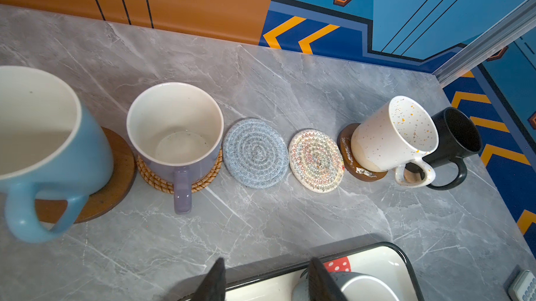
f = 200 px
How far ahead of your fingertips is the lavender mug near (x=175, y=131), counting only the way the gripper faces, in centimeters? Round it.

19 centimeters more.

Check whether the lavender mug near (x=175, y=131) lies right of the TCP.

Nope

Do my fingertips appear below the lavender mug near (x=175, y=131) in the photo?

Yep.

